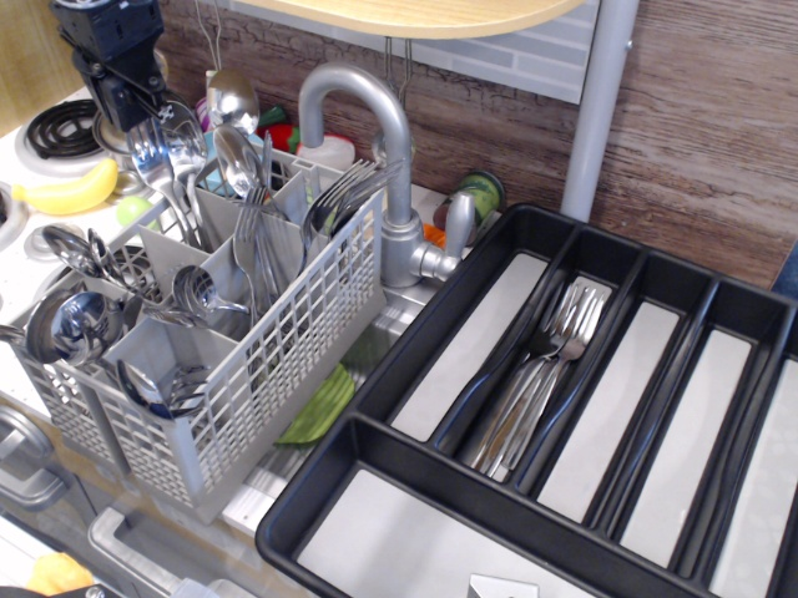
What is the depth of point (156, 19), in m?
0.467
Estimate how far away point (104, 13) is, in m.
0.433
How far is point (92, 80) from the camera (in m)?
0.490
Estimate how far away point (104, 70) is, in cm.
48.6
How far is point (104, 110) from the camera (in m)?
0.515
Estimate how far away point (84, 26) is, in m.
0.442
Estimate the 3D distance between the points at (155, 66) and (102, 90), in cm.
6.5
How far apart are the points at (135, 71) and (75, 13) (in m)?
0.044
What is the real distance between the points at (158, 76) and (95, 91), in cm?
6.9
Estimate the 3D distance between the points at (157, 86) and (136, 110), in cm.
6.3
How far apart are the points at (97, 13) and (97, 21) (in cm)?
0.6
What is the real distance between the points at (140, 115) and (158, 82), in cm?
6.7
